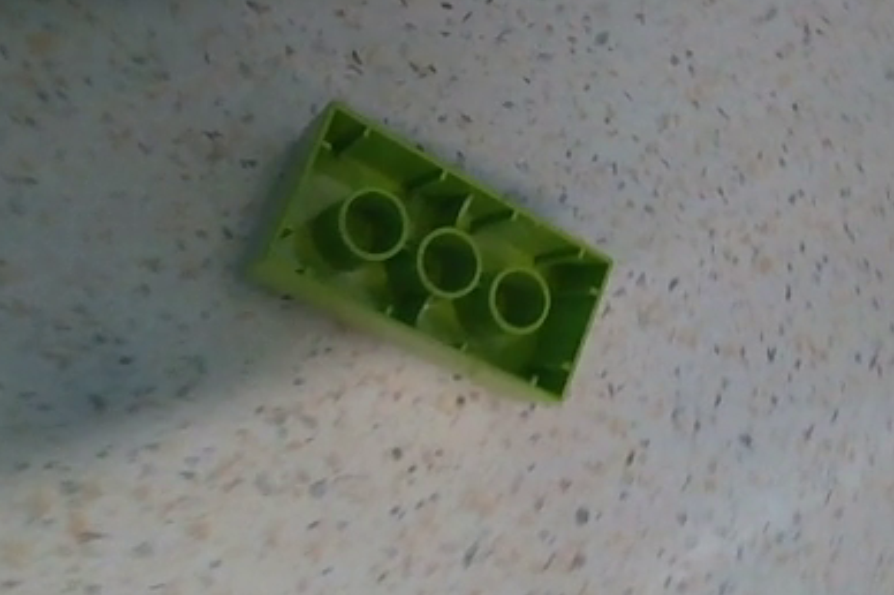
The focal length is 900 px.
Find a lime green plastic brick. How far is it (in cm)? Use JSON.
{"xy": [385, 238], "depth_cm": 16.6}
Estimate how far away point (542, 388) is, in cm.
17.6
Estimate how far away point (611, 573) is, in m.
0.207
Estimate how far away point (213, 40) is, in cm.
16.9
